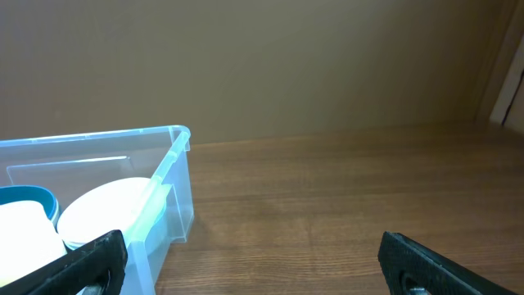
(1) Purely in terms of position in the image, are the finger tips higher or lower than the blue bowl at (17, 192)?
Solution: lower
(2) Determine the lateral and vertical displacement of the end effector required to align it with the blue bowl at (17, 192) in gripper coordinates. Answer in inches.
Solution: left by 13.4 inches, down by 5.6 inches
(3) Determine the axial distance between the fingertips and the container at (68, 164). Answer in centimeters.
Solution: 26.9 centimeters
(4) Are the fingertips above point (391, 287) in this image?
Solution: yes
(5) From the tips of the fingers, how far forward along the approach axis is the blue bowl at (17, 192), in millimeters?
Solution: 235 millimeters
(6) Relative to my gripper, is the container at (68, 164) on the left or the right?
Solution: left
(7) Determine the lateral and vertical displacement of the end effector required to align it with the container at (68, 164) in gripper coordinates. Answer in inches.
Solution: left by 11.2 inches, down by 4.5 inches
